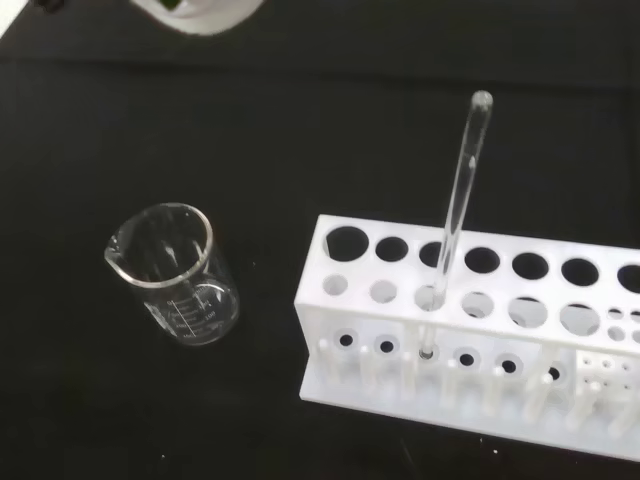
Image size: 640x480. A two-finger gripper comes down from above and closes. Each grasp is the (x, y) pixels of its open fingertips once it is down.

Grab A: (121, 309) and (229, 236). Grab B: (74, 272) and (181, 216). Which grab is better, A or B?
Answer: A

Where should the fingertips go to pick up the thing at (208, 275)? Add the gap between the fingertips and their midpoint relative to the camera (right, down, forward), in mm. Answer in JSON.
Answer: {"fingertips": [[112, 297], [228, 235]], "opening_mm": 90, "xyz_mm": [-106, 18, 432]}

